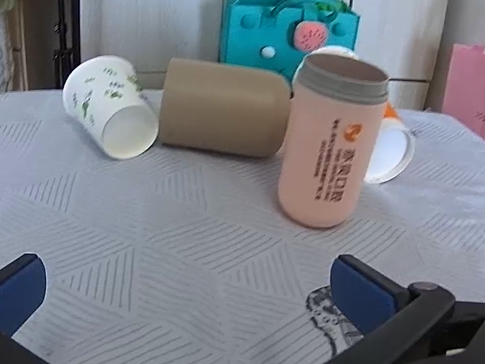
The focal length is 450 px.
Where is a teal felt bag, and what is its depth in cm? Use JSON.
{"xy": [262, 18], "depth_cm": 85.6}
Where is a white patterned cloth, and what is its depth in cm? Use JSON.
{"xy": [179, 275], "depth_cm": 25.6}
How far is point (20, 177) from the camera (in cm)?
33.2
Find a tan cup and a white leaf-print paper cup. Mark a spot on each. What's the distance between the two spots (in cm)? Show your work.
Tan cup: at (215, 107), depth ≈ 35.3 cm
White leaf-print paper cup: at (103, 91), depth ≈ 36.1 cm
Gap across the image ≈ 9.2 cm
Depth gap = 36.1 - 35.3 = 0.8 cm
Total distance = √(gap across the image² + depth gap²) = √(9.2² + 0.8²) = 9.2 cm
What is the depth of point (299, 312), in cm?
23.3
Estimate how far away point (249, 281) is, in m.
0.255
